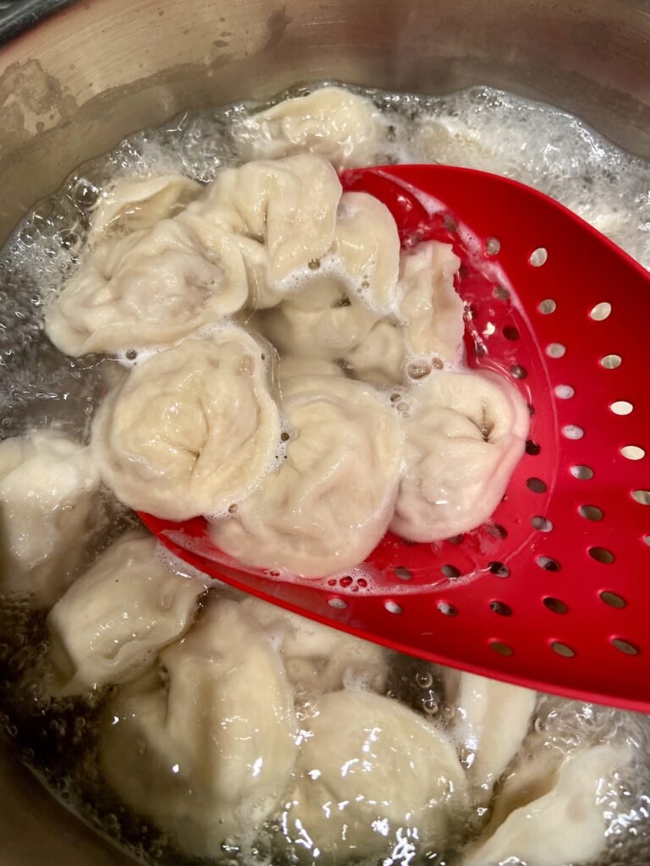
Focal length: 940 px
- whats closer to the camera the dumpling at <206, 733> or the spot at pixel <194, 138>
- The dumpling at <206, 733>.
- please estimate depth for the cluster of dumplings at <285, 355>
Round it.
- About 22cm.
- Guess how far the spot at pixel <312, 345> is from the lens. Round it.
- About 22cm.
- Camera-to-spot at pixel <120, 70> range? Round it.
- About 21cm.
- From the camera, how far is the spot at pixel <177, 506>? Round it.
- About 19cm.
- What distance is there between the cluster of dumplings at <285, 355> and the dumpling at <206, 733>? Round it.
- About 9cm.
